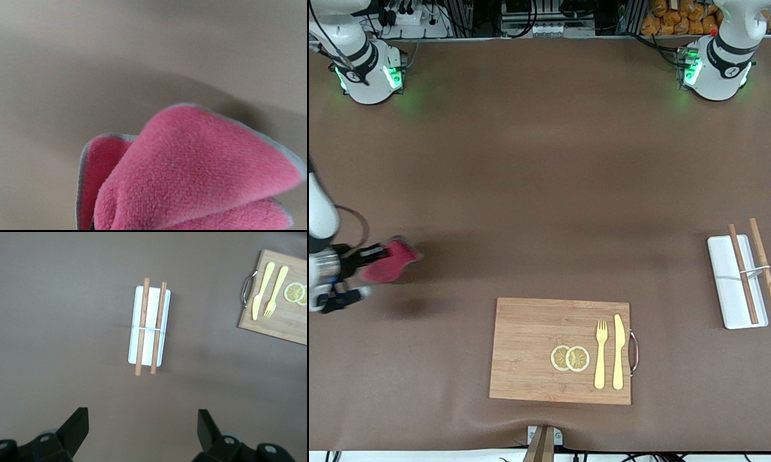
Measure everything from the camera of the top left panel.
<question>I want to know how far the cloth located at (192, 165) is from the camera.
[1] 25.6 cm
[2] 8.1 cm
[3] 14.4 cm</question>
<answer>[3] 14.4 cm</answer>
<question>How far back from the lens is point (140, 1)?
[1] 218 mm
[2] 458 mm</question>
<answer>[1] 218 mm</answer>
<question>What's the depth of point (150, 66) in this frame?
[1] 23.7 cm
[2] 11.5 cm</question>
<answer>[1] 23.7 cm</answer>
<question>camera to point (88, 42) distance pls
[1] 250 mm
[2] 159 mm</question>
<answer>[1] 250 mm</answer>
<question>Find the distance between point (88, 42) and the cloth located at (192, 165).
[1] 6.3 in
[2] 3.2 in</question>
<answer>[1] 6.3 in</answer>
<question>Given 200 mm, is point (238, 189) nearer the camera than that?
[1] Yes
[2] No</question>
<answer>[1] Yes</answer>
